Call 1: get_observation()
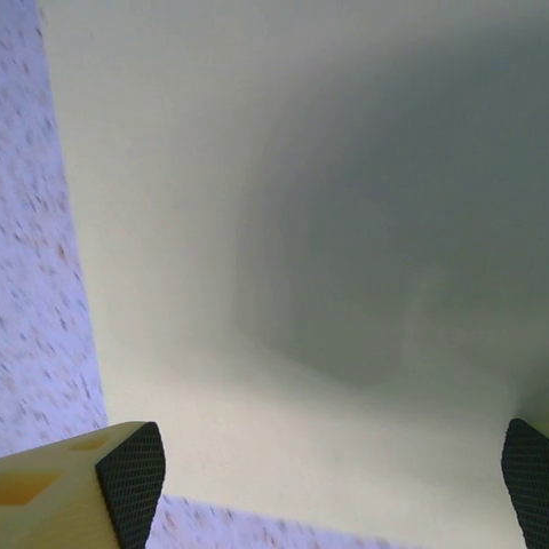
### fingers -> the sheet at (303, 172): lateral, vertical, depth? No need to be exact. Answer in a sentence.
To bring the fingertips to the sheet at (303, 172), the gripper must move 7mm to the left, 48mm up and 39mm forward.

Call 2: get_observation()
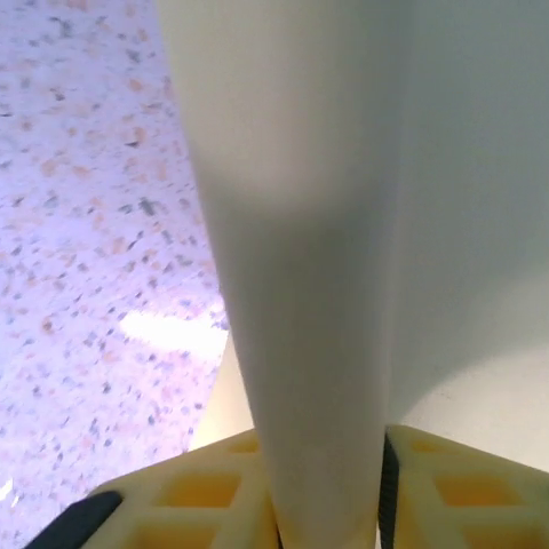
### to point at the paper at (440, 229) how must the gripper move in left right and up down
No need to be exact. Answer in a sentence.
For a straight-on approach to the paper at (440, 229), shift the end effector 27mm to the right and 33mm up.

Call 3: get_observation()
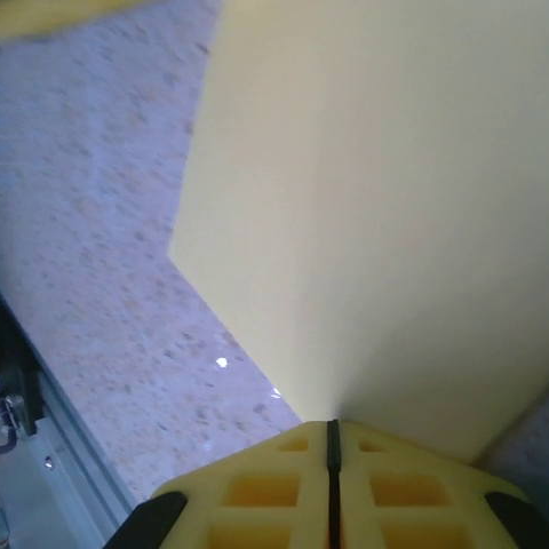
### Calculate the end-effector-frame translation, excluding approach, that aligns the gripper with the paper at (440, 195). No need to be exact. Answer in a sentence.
To face the paper at (440, 195) head-on, the hand should translate 16mm to the right and 53mm up.

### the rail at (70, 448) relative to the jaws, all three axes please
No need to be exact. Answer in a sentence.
To bring the fingertips to the rail at (70, 448), the gripper must move 161mm to the left, 144mm down and 131mm forward.

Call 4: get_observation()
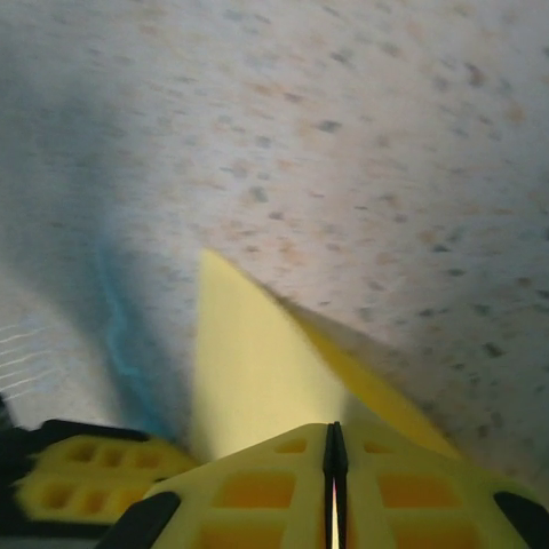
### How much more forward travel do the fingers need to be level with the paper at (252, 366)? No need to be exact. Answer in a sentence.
Projected onto the approach axis, the distance from the fingertips to the paper at (252, 366) comes to 38mm.

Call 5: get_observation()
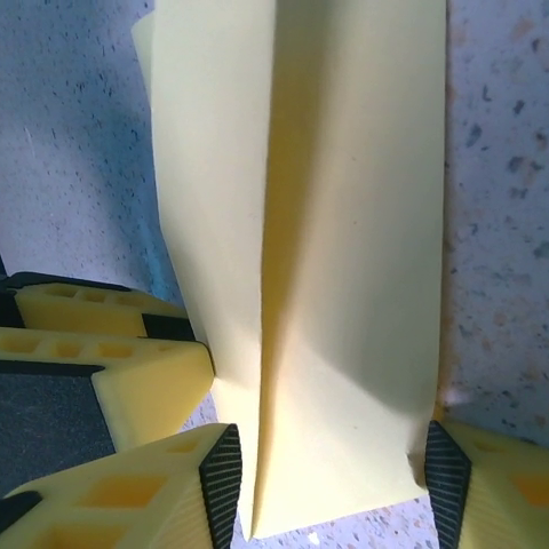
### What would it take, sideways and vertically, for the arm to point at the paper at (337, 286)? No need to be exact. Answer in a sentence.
To line the gripper up with the paper at (337, 286), it should move 1mm to the right and 27mm up.

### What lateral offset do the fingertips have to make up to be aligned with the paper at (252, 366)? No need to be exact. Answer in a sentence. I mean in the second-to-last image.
The left-right offset of the paper at (252, 366) with respect to the end effector is 24mm to the left.

